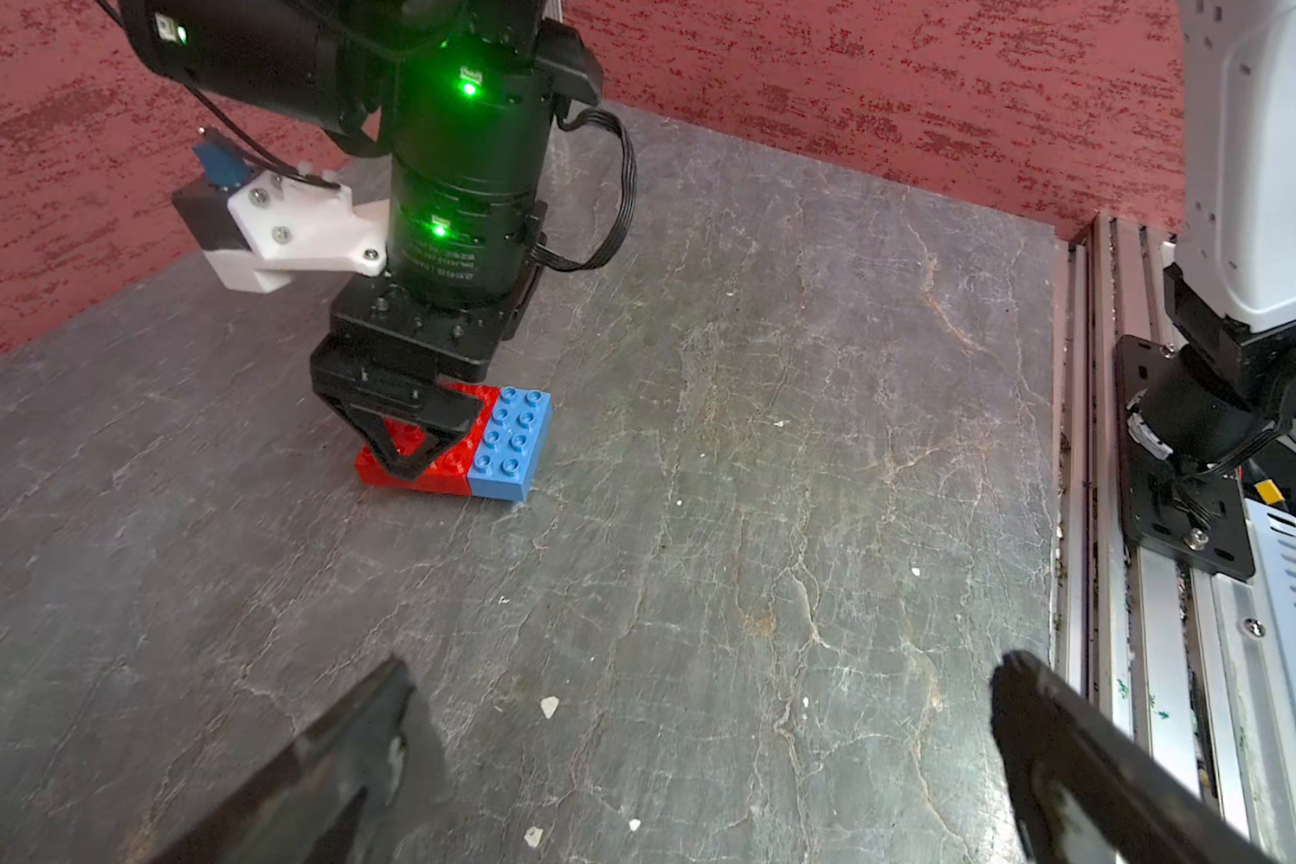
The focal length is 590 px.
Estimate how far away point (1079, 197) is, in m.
0.653
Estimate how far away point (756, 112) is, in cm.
76.0
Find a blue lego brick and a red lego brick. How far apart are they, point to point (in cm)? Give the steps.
Blue lego brick: at (512, 438), depth ≈ 35.5 cm
Red lego brick: at (448, 481), depth ≈ 34.2 cm
Gap in the image plane ≈ 4.0 cm
Depth gap = 35.5 − 34.2 = 1.3 cm
Distance = √(gap in the image plane² + depth gap²) = √(4.0² + 1.3²) = 4.2 cm
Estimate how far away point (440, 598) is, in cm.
32.0
